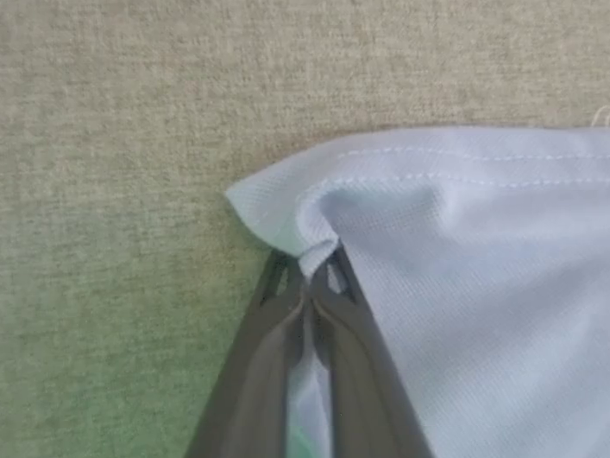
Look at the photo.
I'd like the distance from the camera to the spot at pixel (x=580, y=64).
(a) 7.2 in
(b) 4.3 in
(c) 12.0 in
b
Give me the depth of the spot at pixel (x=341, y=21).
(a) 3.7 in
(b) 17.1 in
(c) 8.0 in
a
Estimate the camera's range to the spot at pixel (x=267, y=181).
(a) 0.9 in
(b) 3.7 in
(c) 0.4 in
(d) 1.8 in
b
